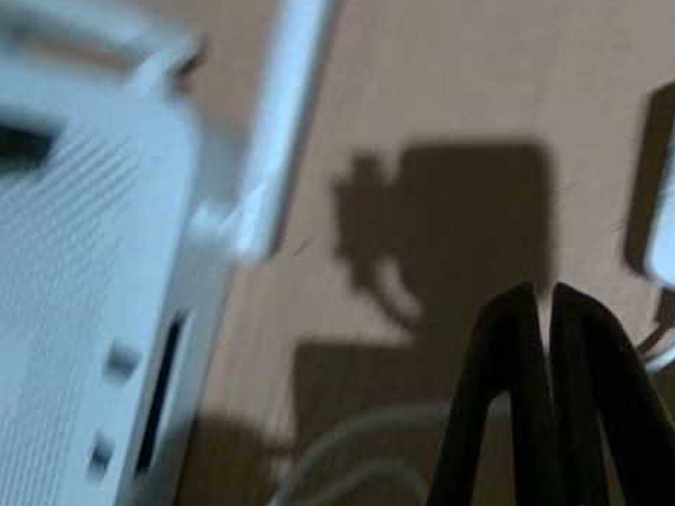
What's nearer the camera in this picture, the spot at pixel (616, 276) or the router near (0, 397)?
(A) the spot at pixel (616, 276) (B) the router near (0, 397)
(A) the spot at pixel (616, 276)
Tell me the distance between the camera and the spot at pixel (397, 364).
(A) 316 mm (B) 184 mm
(A) 316 mm
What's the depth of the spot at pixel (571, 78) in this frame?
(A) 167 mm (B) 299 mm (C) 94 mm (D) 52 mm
(B) 299 mm
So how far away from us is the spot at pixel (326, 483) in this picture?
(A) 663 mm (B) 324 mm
(B) 324 mm
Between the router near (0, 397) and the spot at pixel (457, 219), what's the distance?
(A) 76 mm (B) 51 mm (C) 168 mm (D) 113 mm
(C) 168 mm
